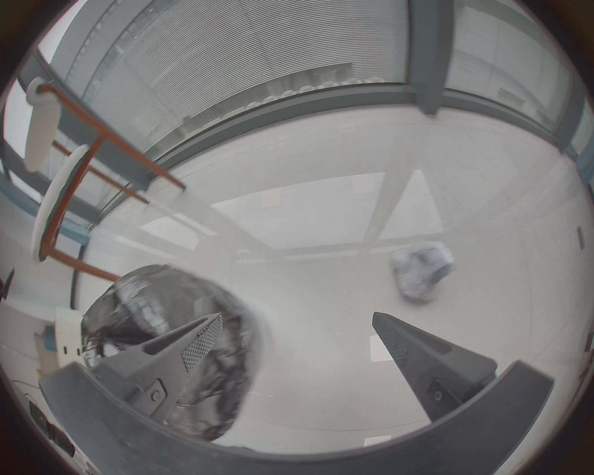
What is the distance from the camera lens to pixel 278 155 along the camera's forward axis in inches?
17.88

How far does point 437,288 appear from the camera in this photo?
0.235 meters

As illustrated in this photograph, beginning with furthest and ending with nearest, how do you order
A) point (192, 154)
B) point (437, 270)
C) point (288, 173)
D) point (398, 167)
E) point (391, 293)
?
point (192, 154), point (288, 173), point (398, 167), point (391, 293), point (437, 270)

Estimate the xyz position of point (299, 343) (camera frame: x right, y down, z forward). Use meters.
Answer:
(0.007, 0.204, 0.278)

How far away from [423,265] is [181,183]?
0.803 meters

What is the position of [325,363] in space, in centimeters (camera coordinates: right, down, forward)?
(5.6, 23.4, 25.1)

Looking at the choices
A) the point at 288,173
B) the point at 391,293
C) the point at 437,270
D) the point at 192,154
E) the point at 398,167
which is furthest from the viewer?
the point at 192,154

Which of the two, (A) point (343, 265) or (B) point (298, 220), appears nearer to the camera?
(A) point (343, 265)

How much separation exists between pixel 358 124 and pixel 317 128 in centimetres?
13.1

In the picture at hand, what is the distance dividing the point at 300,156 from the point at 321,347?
1.553 ft

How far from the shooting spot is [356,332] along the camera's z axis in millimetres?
258

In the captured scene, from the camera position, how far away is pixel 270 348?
0.287 meters

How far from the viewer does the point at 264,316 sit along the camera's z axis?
0.315 metres

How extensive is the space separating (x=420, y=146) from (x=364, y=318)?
46.2 cm

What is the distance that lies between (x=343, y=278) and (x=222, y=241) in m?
0.319

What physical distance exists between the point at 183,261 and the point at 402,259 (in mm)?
576

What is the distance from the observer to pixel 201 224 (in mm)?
456

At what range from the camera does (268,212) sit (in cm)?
39.3

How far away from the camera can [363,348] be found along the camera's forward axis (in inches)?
9.52

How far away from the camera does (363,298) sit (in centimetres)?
27.5

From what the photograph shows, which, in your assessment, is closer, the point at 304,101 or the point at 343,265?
the point at 343,265

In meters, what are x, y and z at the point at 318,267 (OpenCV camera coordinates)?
(0.045, 0.057, 0.320)

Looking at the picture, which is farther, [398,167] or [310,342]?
[398,167]
